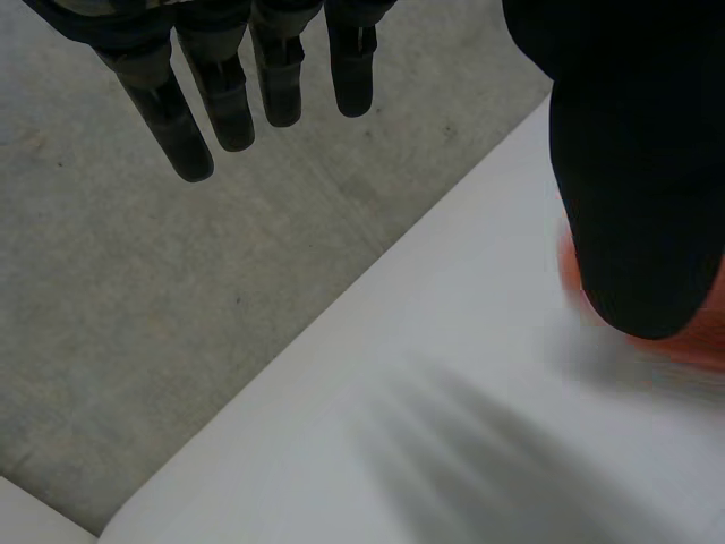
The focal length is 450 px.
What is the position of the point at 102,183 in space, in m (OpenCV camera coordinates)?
(-0.332, -0.118, 0.561)

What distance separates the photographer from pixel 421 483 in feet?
0.93

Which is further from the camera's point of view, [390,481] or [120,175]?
[120,175]

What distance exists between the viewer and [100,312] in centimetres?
57.9

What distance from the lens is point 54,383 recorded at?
572mm

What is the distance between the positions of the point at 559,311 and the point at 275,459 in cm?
29.1

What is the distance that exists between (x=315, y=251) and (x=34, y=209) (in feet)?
1.17

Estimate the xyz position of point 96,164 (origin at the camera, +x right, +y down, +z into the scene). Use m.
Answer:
(-0.336, -0.140, 0.556)

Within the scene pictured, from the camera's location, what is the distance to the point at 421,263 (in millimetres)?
561

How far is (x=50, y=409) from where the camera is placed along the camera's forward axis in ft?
1.88

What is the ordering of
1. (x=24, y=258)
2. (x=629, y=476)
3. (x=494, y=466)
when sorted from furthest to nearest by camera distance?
1. (x=24, y=258)
2. (x=494, y=466)
3. (x=629, y=476)

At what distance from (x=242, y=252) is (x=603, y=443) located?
51.3 cm

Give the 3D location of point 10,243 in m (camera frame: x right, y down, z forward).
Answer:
(-0.430, -0.040, 0.536)

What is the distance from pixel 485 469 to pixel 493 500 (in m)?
0.02

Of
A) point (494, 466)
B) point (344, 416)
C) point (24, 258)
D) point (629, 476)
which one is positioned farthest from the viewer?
point (24, 258)

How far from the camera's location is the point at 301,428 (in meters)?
0.44

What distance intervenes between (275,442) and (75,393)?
0.32 metres

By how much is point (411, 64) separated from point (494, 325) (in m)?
0.49

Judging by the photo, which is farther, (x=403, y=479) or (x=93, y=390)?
(x=93, y=390)

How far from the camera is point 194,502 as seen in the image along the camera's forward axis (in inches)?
18.73

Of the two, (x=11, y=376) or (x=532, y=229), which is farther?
(x=11, y=376)

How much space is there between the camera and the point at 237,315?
0.64 meters

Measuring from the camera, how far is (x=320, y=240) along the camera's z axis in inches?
26.24
